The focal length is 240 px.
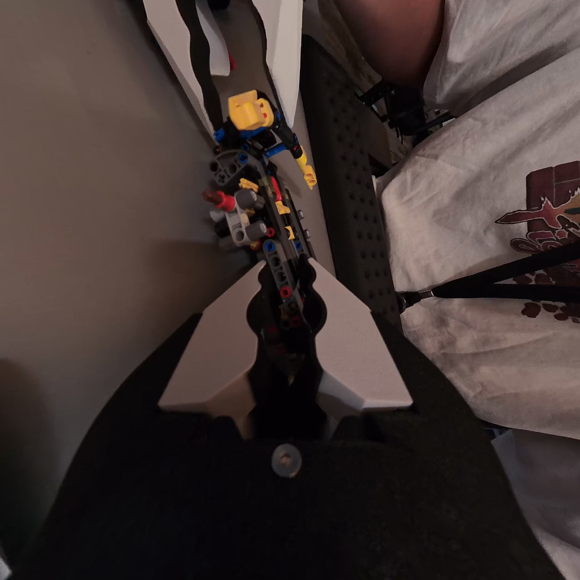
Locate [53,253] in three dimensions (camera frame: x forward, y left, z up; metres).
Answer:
(0.102, 0.099, 0.015)

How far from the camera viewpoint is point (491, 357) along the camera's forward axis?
0.265 m

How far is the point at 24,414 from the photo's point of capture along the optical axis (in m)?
0.089

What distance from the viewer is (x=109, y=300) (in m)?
0.113

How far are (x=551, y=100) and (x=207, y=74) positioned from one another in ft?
1.032

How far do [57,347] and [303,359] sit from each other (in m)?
0.105

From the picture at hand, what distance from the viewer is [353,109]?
0.303m

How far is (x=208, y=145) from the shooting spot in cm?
16.6

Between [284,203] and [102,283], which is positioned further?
[284,203]

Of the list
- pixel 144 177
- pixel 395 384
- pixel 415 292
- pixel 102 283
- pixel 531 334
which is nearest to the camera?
pixel 395 384

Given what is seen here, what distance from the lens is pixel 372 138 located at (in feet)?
1.405

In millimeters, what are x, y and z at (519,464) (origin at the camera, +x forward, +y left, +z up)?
(259, -243, -185)

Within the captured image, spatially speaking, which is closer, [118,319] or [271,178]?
[118,319]

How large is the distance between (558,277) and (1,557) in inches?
15.34

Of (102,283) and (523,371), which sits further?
(523,371)

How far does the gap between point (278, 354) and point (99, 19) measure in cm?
20.1

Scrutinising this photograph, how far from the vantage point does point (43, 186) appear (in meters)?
0.103

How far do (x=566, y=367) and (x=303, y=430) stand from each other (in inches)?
10.13

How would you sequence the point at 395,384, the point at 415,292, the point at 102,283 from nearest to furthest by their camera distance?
the point at 395,384
the point at 102,283
the point at 415,292

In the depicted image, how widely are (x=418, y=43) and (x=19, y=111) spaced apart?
1.191 feet

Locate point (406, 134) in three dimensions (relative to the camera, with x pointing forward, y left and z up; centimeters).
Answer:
(174.8, -83.2, 110.8)

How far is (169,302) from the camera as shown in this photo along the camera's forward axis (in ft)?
0.433

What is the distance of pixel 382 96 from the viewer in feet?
5.296
